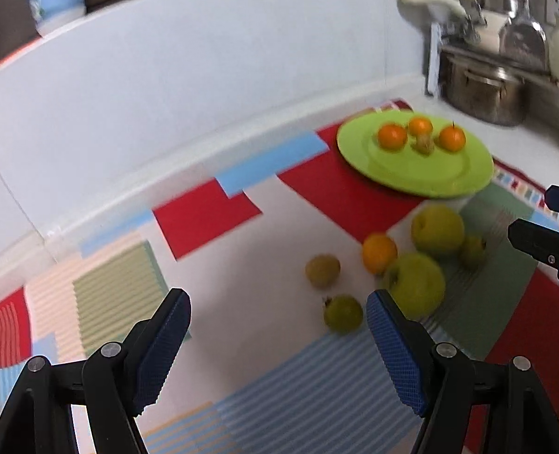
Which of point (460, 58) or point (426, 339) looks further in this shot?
point (460, 58)

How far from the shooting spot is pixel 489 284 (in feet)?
0.670

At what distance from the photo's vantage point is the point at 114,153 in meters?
0.274

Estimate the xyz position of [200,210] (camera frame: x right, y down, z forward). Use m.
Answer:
(-0.089, -0.018, 0.314)

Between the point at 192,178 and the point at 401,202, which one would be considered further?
the point at 192,178

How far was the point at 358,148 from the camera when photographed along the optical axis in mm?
352

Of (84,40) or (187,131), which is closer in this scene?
(84,40)

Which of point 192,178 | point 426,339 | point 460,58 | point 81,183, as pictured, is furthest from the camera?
point 460,58

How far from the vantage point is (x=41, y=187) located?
235mm

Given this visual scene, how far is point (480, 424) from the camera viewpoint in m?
0.126

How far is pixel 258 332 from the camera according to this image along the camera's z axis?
0.212 metres

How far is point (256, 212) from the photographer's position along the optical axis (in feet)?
1.015

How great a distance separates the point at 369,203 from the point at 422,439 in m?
0.273

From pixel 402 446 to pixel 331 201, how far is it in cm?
24.6

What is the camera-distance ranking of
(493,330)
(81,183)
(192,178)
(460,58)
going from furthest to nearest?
(460,58) → (192,178) → (81,183) → (493,330)

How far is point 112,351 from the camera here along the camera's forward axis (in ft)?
0.228

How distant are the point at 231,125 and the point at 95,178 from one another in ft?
0.584

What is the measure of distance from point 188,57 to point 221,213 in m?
0.179

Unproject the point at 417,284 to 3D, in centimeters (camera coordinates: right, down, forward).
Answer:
(9.3, 3.9, 17.5)

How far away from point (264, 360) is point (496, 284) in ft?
0.696

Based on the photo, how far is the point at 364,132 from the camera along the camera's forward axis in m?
0.382

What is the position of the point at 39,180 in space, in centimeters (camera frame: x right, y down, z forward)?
(-26.3, -4.9, 23.0)

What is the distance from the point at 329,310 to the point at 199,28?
0.301 m
